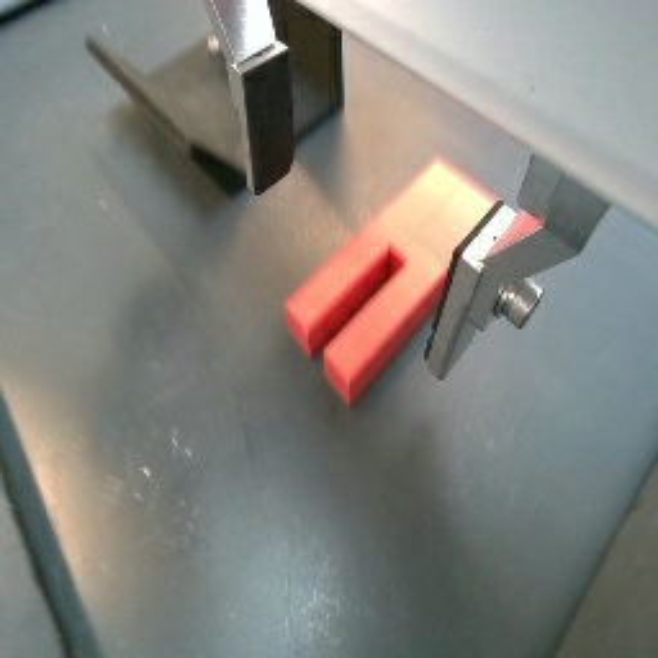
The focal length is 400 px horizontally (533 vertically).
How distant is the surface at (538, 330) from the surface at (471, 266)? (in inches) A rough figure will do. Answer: 4 inches
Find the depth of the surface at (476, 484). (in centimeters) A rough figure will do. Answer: 15 centimeters
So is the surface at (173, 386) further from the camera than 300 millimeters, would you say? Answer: No
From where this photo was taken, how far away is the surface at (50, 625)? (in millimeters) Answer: 127 millimeters
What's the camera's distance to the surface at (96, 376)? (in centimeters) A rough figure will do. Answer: 18 centimeters
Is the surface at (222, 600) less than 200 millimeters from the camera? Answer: Yes
